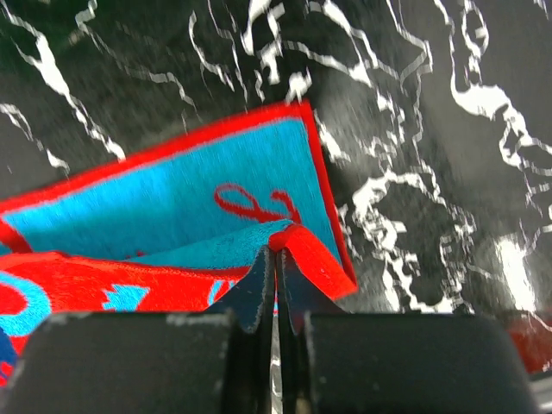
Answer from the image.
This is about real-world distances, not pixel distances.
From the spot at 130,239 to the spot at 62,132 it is 3.0 inches.
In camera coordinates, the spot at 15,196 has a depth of 8.5 inches.
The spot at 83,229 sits 8.9 inches from the camera.
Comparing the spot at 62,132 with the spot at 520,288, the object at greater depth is the spot at 520,288.
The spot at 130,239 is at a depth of 8.9 inches.
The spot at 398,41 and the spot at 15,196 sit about 9.8 inches from each other.
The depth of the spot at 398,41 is 6.9 inches.
